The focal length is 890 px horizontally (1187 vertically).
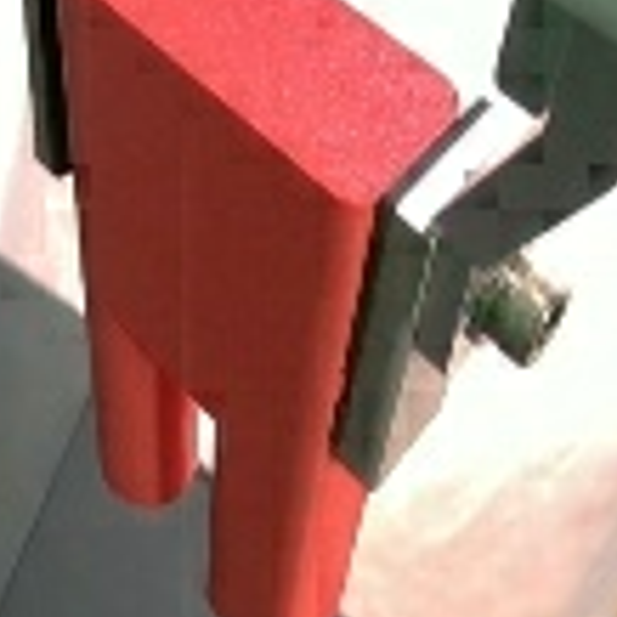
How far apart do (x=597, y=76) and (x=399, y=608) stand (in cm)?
41.7

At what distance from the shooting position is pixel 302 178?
150 mm

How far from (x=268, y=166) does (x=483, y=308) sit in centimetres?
4.0

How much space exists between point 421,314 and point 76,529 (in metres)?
0.342

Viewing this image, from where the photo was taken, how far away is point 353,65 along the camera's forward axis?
0.537 feet

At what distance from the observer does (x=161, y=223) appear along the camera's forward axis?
183 millimetres

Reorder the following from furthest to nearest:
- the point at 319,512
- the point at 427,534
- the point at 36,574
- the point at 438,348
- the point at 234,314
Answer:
1. the point at 427,534
2. the point at 36,574
3. the point at 319,512
4. the point at 234,314
5. the point at 438,348

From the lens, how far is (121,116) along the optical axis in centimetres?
17.7

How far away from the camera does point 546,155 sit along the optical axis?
5.38 inches

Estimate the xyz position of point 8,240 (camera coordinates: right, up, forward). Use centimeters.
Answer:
(-24.1, 4.2, 69.4)

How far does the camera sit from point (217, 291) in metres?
0.179

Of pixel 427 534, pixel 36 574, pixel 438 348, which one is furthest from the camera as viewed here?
pixel 427 534

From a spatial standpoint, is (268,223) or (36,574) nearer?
(268,223)

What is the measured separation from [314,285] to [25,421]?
1.094 feet

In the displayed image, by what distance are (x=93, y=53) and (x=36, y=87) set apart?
3.1cm

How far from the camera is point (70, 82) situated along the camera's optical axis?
185mm

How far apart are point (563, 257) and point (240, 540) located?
14.58 inches

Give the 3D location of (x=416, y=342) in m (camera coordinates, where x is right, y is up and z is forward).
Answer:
(0.018, -0.005, 0.156)

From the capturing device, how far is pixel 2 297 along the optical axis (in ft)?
1.482

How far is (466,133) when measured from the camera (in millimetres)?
152

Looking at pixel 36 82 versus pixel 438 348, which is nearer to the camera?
pixel 438 348

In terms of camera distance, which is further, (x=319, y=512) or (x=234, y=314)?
(x=319, y=512)

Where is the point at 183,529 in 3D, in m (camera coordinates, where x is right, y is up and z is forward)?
(-0.066, -0.088, 0.465)
